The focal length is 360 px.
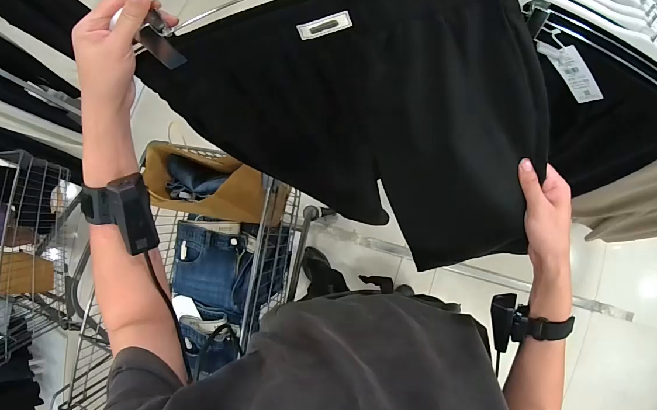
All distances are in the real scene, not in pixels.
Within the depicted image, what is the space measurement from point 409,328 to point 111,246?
12.73 inches

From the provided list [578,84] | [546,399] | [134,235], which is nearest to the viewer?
[134,235]

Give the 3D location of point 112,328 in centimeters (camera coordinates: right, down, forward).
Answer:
(-21.9, 11.9, 29.9)

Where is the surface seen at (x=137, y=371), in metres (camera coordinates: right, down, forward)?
(-0.161, 0.135, 0.244)

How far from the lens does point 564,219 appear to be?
0.325 metres

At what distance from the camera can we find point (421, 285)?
1.438 metres

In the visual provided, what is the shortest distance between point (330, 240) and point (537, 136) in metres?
1.237

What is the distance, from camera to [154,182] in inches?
31.86

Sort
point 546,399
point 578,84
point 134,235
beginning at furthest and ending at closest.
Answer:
point 578,84 → point 546,399 → point 134,235

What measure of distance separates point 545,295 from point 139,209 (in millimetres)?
417

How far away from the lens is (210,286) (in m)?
0.906

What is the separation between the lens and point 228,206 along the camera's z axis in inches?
29.26

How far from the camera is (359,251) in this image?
4.744 ft

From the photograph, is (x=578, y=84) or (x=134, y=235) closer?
(x=134, y=235)

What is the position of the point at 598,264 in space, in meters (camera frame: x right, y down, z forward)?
(1.312, 0.261, 1.362)

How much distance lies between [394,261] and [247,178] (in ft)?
2.931

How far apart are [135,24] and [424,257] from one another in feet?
1.853

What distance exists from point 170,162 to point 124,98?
0.594m

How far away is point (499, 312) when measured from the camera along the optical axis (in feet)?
1.191

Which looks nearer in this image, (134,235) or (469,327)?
(134,235)

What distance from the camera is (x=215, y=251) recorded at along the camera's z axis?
3.029 ft

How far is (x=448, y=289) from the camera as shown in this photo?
137.4 centimetres
